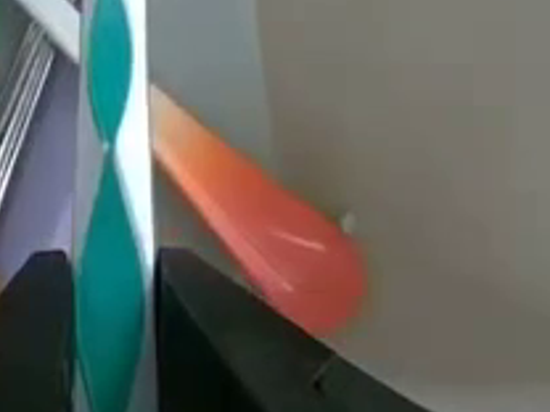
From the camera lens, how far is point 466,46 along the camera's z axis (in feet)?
0.525

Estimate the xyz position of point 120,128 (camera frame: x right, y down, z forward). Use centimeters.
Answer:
(-1.9, -1.0, 10.6)

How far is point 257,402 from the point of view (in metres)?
0.070

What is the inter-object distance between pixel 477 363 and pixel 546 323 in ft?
0.054

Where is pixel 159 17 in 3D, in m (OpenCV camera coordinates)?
(-0.022, -0.037, 0.167)

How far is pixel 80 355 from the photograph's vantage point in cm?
9.8

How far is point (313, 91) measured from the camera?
7.23 inches

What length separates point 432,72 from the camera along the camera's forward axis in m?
0.166

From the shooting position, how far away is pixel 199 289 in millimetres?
94

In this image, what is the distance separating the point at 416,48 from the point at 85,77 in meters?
0.077

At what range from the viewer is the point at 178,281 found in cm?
9.5

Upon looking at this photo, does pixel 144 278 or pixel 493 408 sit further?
pixel 493 408

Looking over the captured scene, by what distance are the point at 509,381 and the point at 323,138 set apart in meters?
0.057

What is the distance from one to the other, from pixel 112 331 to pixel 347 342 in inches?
4.09

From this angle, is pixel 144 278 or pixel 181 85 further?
pixel 181 85

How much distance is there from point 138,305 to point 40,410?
35mm

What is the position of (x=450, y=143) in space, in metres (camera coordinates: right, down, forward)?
(0.030, -0.012, 0.169)

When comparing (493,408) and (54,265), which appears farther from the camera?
(493,408)

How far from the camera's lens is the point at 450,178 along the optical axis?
0.564 ft

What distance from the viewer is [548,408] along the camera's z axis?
17.3cm

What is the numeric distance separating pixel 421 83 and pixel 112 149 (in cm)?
8.0
